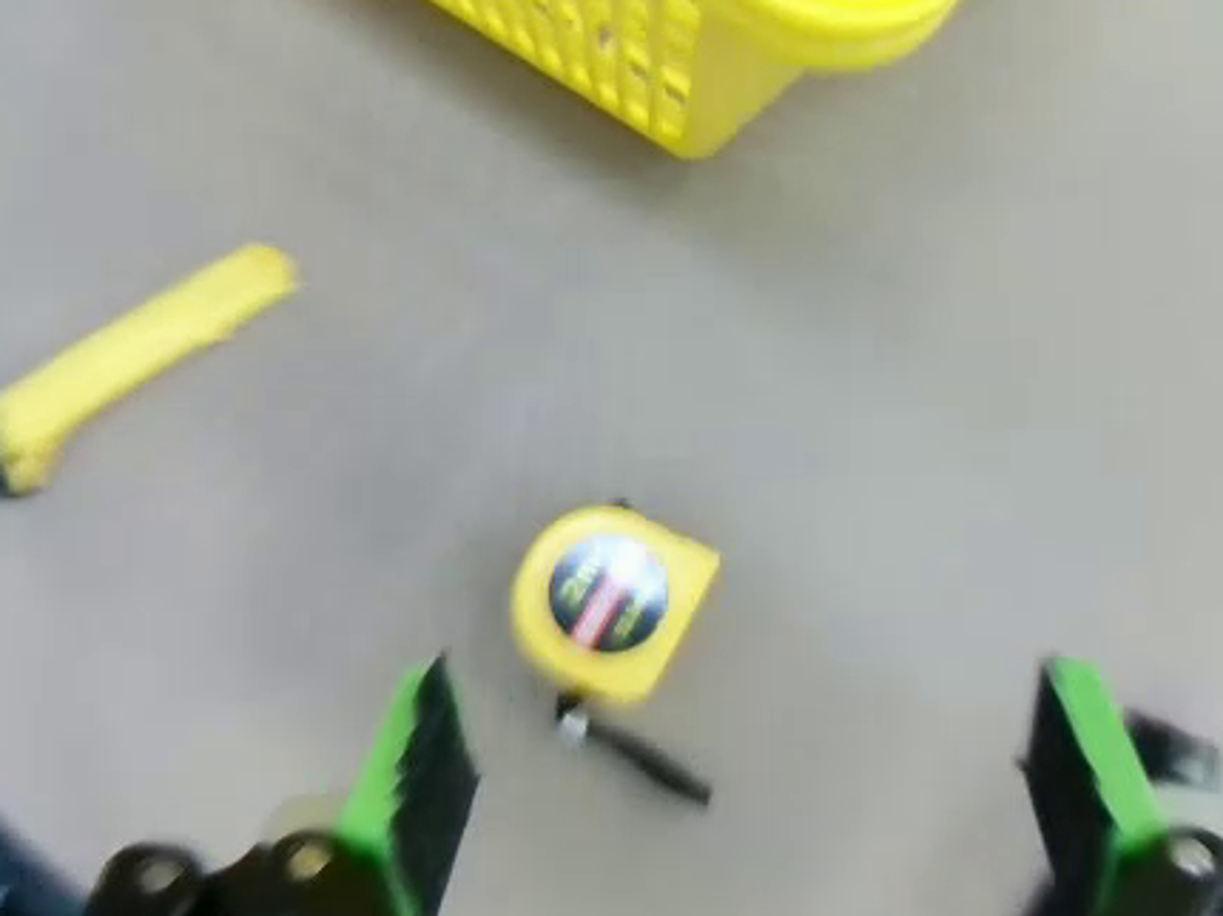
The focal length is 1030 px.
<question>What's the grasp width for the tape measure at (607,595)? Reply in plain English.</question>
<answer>The breadth of the tape measure at (607,595) is about 5.5 centimetres.</answer>
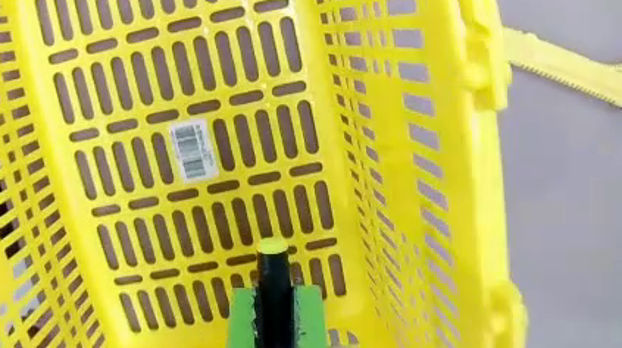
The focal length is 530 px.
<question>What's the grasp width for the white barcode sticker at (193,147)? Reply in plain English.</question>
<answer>The breadth of the white barcode sticker at (193,147) is about 2.4 centimetres.</answer>
